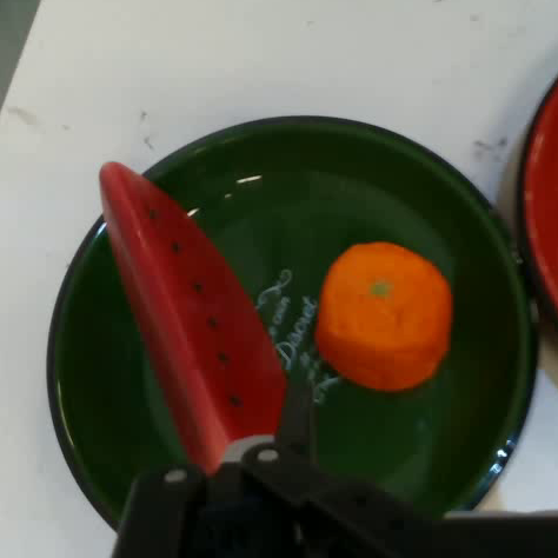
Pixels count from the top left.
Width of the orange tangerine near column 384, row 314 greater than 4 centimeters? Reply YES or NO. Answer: YES
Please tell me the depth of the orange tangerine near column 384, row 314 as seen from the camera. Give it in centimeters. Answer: 29.2 centimeters
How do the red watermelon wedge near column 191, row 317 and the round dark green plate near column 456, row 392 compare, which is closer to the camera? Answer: the red watermelon wedge
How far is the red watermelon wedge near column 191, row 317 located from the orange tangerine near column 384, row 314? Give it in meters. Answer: 0.078 meters
